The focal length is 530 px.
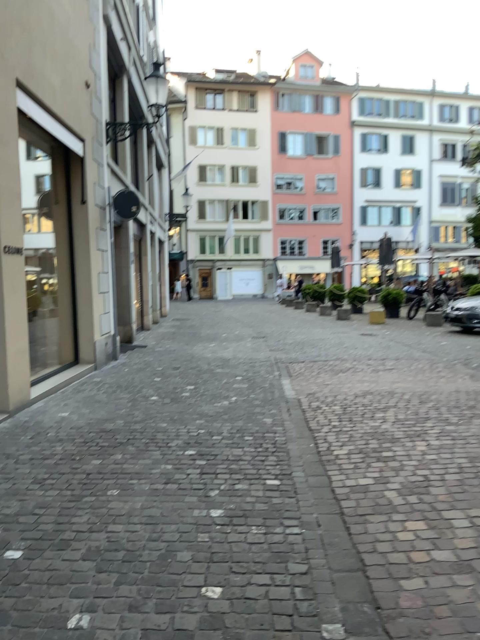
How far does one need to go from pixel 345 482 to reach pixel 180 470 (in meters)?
1.14

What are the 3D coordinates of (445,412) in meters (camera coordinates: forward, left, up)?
(4.80, -1.86, -0.90)

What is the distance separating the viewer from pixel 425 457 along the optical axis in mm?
3816

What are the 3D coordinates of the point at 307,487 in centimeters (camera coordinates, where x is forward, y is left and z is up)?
(342, -44, -112)

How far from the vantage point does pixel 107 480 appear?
352 cm

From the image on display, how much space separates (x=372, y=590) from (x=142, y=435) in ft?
8.67

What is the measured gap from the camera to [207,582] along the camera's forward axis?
234 cm

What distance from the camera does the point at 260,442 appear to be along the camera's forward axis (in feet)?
14.4

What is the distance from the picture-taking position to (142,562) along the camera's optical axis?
8.20 feet

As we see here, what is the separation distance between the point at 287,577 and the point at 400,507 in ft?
3.13

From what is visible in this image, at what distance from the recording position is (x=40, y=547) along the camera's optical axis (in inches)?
104

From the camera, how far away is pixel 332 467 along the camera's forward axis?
3764 mm

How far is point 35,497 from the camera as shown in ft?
10.7

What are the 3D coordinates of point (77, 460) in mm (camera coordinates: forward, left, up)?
(3906, 1186, -1080)

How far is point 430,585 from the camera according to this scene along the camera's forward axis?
2279 mm
